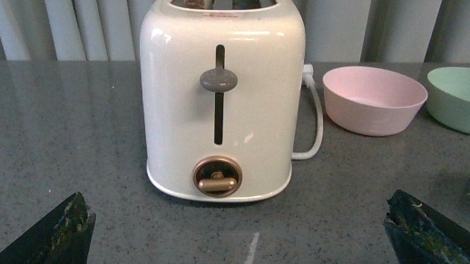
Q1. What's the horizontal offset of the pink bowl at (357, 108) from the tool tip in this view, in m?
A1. 0.166 m right

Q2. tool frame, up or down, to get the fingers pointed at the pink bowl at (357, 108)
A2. down

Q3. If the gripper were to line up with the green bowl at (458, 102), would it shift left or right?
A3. right

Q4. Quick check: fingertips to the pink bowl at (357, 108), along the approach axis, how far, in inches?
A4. 10.7 in

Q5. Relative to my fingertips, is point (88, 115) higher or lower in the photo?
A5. higher

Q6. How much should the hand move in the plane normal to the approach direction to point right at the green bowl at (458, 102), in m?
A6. 0.284 m right, 0.115 m down

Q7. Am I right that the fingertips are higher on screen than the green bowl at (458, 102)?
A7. no

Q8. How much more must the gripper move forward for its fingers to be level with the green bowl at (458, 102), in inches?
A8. 11.2 in

